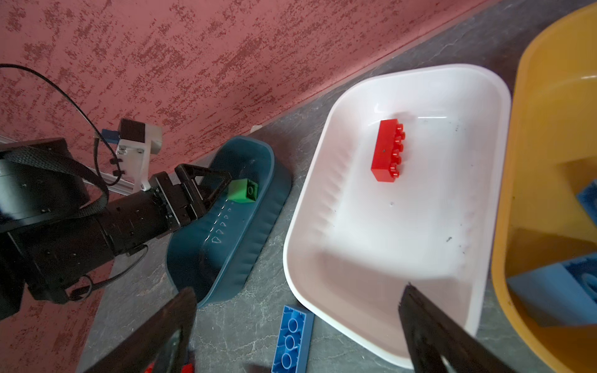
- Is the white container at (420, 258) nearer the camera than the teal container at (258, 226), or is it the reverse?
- the white container
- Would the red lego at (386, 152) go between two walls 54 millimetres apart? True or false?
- true
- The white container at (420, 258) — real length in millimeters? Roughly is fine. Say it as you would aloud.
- two hundred forty-four millimetres
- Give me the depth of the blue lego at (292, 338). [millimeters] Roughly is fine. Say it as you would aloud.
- two hundred forty millimetres
